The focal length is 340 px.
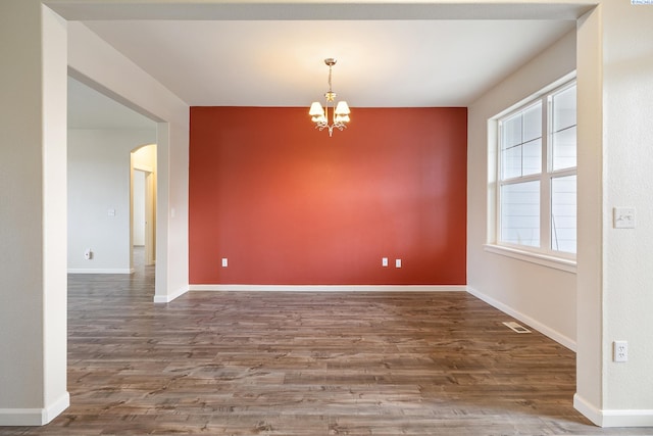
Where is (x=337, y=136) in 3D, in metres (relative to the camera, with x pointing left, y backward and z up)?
(-0.16, -5.22, 1.25)

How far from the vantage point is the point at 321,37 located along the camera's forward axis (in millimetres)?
3025

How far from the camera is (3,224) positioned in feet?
6.59

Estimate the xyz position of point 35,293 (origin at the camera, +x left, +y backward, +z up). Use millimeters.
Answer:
(1702, -1997, -441)

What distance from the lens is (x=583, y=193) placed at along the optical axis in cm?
209

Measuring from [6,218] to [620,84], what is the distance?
144 inches

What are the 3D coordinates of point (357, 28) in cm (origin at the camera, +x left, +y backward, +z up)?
(-26, -288, 160)

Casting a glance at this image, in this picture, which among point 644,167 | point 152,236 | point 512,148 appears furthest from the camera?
point 152,236

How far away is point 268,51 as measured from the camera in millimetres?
3309

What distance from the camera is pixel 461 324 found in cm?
374

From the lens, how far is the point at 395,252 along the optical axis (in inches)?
206

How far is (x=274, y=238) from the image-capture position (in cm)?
525

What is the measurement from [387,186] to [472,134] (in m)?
1.45

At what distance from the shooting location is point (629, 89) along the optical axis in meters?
1.97

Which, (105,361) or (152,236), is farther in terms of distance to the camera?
(152,236)

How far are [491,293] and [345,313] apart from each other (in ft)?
6.56

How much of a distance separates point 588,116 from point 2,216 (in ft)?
11.6

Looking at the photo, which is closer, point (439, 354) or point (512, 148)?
point (439, 354)

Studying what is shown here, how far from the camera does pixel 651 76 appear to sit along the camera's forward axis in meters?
1.98

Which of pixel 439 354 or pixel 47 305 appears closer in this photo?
pixel 47 305

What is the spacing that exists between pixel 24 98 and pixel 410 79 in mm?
3551

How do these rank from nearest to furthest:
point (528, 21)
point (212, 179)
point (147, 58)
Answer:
point (528, 21) < point (147, 58) < point (212, 179)

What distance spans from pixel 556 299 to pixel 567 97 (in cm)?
195
